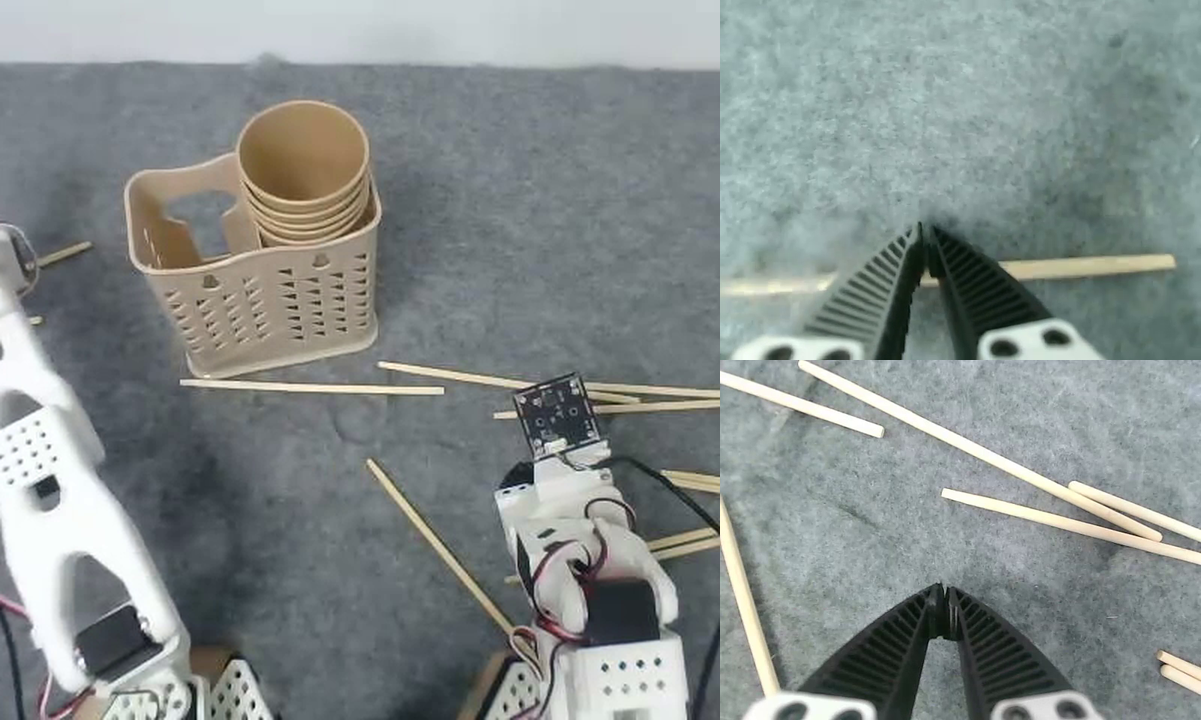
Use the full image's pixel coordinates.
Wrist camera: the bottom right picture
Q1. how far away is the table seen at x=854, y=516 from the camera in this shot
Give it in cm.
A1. 15.7 centimetres or so.

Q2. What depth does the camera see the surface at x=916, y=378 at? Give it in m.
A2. The surface at x=916, y=378 sits about 0.177 metres away.

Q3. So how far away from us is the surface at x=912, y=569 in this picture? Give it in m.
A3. Maybe 0.154 metres.

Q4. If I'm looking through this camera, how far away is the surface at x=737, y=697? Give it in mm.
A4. Close to 137 millimetres.

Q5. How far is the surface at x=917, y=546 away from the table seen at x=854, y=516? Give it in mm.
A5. They're about 32 millimetres apart.

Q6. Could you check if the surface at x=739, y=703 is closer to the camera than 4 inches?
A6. no

